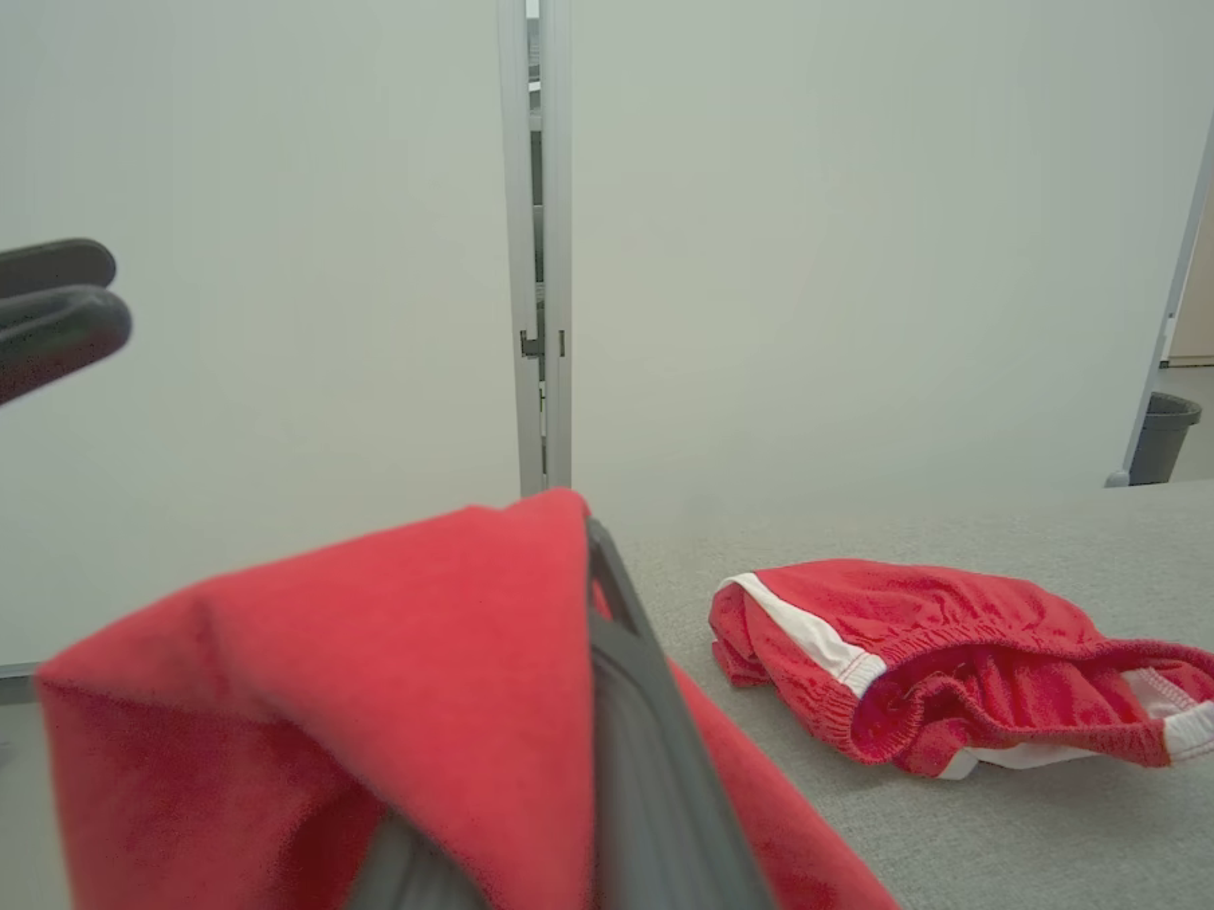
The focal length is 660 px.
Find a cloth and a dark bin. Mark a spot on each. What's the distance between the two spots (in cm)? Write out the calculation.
Cloth: pixel (943, 669), depth ≈ 31.6 cm
Dark bin: pixel (1175, 414), depth ≈ 112.2 cm
Difference across the image ≈ 96.3 cm
Depth difference = 112.2 − 31.6 = 80.6 cm
Distance = √(difference across the image² + depth difference²) = √(96.3² + 80.6²) = 125.6 cm
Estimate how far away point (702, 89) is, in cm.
79.9
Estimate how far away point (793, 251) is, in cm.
88.0
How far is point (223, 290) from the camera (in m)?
0.80
